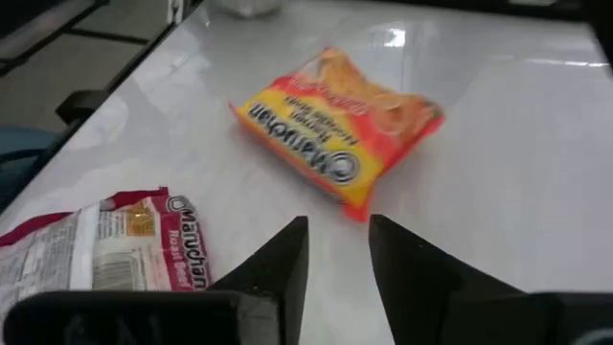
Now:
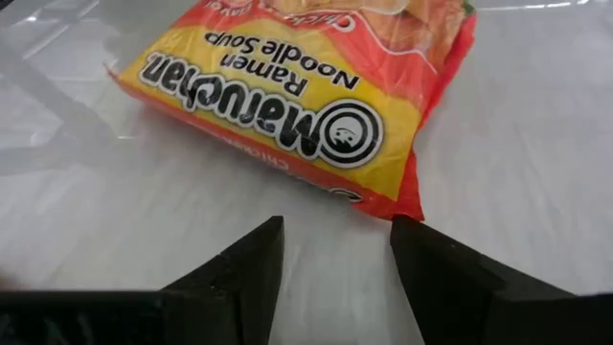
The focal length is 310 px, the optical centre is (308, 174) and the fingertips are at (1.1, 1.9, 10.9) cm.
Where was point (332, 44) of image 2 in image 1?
[349, 120]
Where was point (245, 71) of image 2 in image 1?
[301, 124]
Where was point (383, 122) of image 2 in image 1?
[361, 166]
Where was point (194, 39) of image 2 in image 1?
[279, 99]
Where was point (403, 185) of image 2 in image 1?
[365, 200]
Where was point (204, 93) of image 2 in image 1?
[278, 130]
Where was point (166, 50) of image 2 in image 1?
[262, 101]
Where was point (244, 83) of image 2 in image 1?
[299, 130]
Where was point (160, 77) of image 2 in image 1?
[257, 115]
